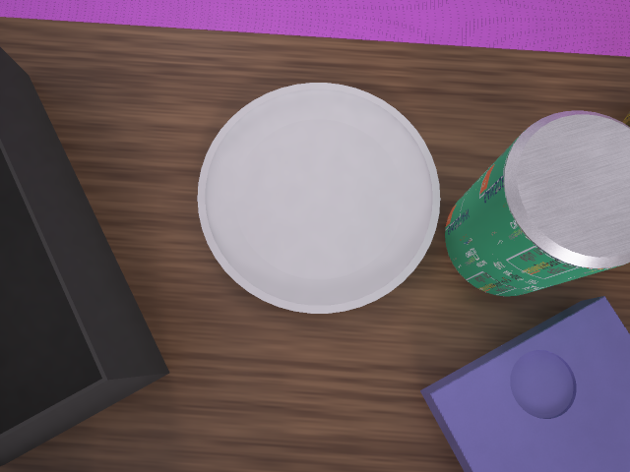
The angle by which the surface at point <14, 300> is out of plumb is 90°.
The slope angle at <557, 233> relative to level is 0°.
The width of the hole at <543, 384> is 0.04 m.
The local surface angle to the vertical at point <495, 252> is 0°.
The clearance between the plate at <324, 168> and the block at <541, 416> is 0.06 m.
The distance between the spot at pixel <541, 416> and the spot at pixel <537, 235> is 0.12 m.
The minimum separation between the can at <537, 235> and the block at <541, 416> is 0.02 m.
